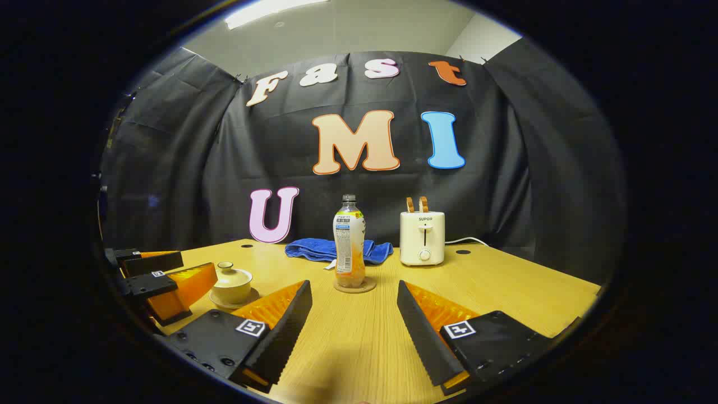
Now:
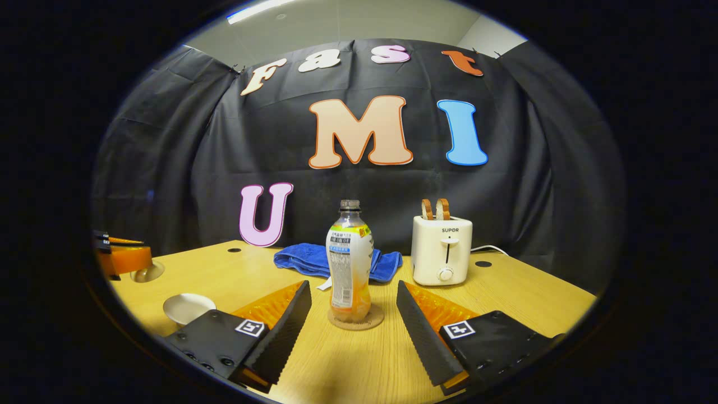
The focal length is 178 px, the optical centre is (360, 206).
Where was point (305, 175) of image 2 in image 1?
[309, 180]
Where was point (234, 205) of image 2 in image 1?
[244, 207]
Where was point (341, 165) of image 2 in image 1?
[340, 172]
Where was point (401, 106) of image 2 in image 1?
[390, 119]
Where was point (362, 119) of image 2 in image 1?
[357, 132]
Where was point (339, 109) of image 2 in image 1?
[337, 122]
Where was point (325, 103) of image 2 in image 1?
[325, 117]
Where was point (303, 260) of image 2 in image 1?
[310, 249]
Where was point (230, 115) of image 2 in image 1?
[237, 124]
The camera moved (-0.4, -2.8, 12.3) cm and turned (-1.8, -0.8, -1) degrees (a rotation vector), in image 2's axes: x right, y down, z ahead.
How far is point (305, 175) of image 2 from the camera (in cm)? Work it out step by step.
Match in image 1: (309, 180)
Lens distortion: small
Without the rotation = (309, 180) rotated by (1.8, 0.8, 1) degrees = (312, 174)
Shift in x = 312 - 305 = 7 px, too small to triangulate
Estimated depth ≈ 66.5 cm
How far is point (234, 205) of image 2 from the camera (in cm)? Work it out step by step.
Match in image 1: (244, 207)
Lens distortion: too large to triangulate
Estimated depth ≈ 74.2 cm
